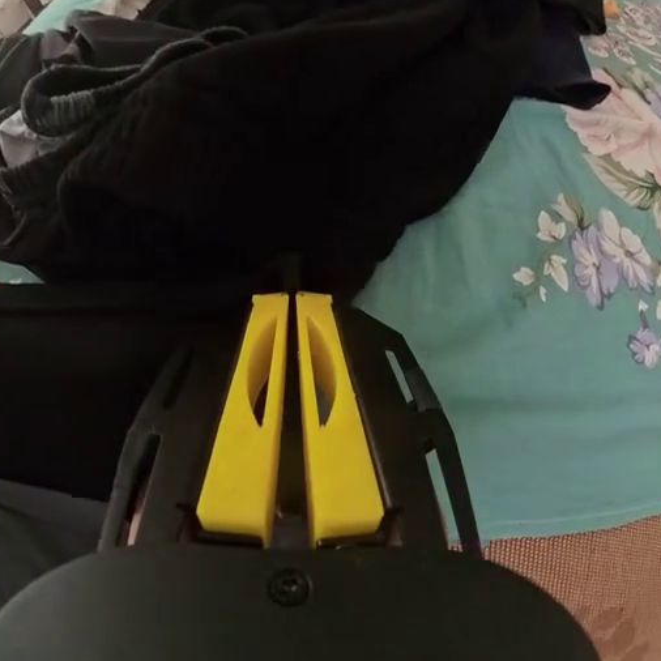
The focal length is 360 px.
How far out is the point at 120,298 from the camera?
0.582 feet

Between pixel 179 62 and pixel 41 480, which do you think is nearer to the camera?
pixel 179 62

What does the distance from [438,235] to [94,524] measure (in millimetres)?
265

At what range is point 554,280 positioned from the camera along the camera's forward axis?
0.196m

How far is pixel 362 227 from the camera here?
0.629ft

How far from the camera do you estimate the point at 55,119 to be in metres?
0.120

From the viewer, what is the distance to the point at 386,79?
6.72 inches

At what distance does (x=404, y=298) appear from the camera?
0.202m

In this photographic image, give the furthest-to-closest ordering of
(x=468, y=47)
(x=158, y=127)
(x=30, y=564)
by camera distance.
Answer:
(x=468, y=47), (x=30, y=564), (x=158, y=127)

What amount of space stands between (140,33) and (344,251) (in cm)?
24.2

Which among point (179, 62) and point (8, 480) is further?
point (8, 480)

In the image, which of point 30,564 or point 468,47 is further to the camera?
point 468,47

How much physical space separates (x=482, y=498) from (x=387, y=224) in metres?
0.153

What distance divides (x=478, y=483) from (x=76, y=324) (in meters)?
0.234

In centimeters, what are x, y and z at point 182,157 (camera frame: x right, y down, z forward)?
(-5.8, -6.9, 12.7)

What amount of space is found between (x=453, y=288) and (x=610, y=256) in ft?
0.386

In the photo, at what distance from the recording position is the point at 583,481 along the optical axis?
16.5cm

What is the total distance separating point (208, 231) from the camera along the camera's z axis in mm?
156

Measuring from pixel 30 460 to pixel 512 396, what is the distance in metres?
0.283

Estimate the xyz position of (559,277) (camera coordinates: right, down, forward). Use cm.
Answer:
(13.8, -2.9, 19.6)

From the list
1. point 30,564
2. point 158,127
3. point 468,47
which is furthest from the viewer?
point 468,47

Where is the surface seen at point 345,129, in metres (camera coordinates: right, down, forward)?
(0.010, -0.103, 0.172)

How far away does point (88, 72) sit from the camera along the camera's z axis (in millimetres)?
127
